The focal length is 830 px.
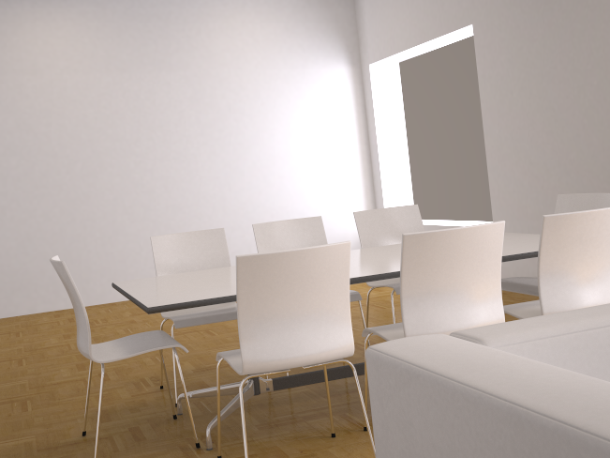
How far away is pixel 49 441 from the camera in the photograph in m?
4.18

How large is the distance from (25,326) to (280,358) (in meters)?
5.61

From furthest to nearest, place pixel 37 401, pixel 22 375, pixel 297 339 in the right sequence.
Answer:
pixel 22 375 → pixel 37 401 → pixel 297 339

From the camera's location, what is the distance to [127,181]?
9339mm

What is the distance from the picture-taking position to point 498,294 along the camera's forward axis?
3.63 m

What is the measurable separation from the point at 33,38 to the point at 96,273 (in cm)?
271

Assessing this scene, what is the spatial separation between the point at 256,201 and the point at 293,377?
5675mm

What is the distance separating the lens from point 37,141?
8974 mm

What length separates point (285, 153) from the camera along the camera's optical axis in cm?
998

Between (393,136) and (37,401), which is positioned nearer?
(37,401)

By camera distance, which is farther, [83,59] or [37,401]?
[83,59]

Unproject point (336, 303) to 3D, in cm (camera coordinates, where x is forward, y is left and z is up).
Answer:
(336, -12, -30)

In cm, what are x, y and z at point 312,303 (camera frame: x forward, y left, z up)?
(331, -3, -29)

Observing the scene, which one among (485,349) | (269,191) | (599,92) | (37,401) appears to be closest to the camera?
(485,349)

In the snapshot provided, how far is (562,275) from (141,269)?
6.43 metres

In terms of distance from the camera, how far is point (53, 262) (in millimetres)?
3766

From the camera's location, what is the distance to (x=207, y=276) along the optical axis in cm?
442

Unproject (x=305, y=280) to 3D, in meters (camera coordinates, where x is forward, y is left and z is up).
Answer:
(3.26, 0.00, -0.20)

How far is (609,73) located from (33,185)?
593 cm

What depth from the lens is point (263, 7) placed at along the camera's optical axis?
9841 millimetres

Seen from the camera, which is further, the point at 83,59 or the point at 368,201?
the point at 368,201

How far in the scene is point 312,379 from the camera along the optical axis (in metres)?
4.36

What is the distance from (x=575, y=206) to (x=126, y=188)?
566cm
